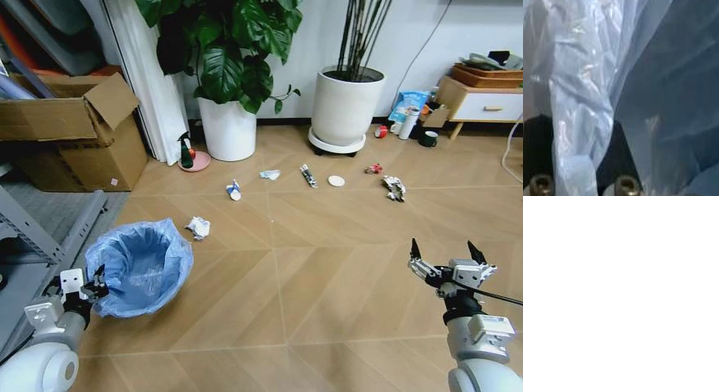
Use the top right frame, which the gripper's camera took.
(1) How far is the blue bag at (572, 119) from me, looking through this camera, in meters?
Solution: 0.103 meters
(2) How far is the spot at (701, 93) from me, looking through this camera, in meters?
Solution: 0.251 meters
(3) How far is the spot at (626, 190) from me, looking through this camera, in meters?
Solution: 0.096 meters
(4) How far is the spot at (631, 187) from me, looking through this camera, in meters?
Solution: 0.099 meters
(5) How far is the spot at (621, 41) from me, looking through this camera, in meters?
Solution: 0.124 meters
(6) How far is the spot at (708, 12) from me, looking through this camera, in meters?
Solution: 0.219 meters
